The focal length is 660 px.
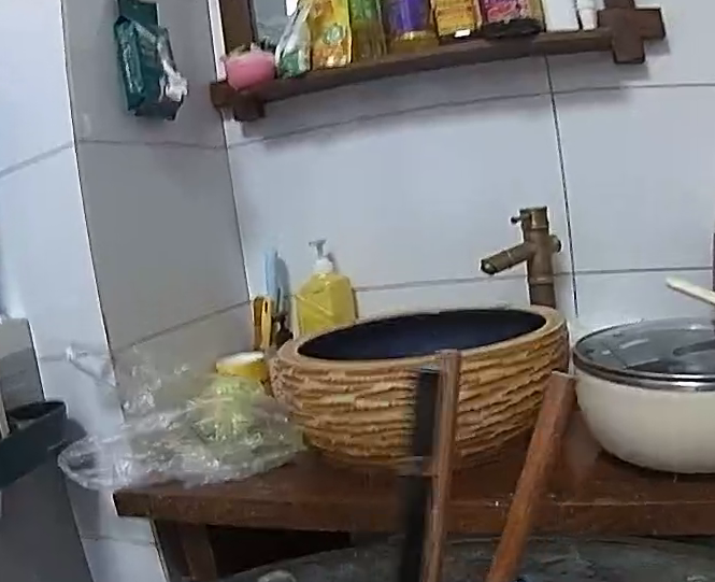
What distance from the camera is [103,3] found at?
912 millimetres

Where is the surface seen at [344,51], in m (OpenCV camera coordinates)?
(-0.020, -0.391, 1.026)

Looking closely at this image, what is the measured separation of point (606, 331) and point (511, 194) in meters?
0.352

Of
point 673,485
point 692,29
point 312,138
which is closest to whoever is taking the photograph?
point 673,485

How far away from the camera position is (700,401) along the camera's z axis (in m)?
0.576

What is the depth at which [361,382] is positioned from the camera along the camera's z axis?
0.717 meters

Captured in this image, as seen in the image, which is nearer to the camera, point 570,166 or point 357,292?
point 570,166

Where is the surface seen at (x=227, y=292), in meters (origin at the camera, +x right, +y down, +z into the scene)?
(-0.233, -0.001, 1.178)

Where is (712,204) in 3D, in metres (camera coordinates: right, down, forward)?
(0.564, -0.160, 0.952)

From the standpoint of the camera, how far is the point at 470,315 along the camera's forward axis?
1.008 metres

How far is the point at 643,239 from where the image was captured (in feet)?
3.274

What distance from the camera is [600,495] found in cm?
62.5

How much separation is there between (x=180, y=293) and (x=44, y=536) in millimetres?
444

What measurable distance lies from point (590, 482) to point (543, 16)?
67.5cm

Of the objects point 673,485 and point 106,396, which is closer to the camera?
point 673,485

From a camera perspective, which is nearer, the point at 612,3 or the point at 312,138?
the point at 612,3

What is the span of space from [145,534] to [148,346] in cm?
28.1

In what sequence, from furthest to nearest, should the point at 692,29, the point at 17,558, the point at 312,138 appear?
the point at 312,138, the point at 692,29, the point at 17,558

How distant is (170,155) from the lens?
1.055 m

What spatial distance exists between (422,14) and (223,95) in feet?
1.246

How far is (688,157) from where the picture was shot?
37.62 inches

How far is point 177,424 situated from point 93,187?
0.354 meters

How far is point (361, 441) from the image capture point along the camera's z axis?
2.440ft
